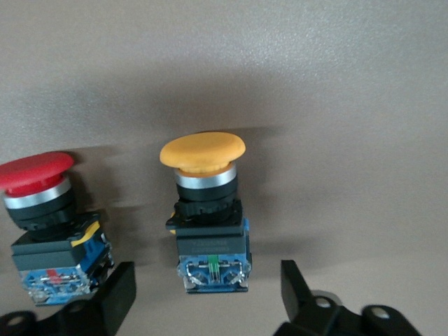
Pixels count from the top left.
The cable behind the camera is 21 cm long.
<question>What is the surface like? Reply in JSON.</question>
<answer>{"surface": "plain, smooth", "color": "light grey"}</answer>
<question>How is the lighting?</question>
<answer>Dim, with soft shadows</answer>
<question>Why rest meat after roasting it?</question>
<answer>Resting helps the meat keep its juices when it is cut.</answer>
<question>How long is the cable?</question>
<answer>The cable is 21 cm long.</answer>
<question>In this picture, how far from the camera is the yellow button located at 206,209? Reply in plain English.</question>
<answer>Close to 5.0 in.</answer>
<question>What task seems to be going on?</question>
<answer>A gripper seems to be getting ready to pick up one of the push-button switches.</answer>
